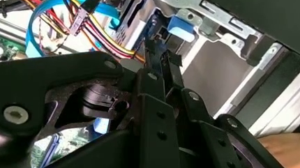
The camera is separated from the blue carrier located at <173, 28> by 16.7 centimeters.
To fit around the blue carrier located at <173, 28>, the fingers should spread 1.1 centimeters.
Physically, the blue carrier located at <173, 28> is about 1.8 centimeters in length.
